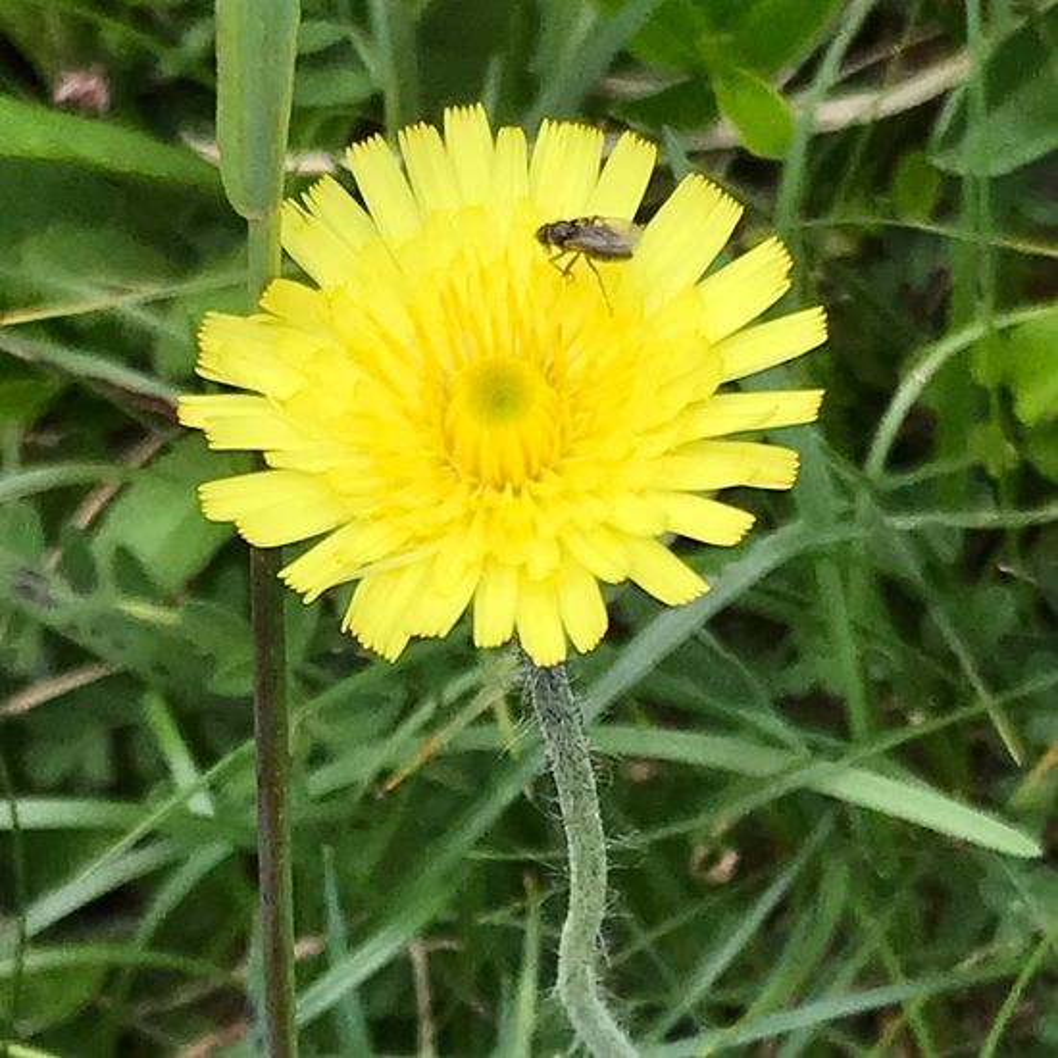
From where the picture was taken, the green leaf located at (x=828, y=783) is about 14 centimetres away.
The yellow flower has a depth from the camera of 12 centimetres.
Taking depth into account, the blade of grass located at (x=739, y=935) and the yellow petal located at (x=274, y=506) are 4 centimetres apart.
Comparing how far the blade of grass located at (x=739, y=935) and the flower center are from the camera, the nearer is the flower center.
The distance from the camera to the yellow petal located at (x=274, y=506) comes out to 12 centimetres.
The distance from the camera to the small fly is 12 centimetres.
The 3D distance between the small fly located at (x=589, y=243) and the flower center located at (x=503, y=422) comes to 1 centimetre.
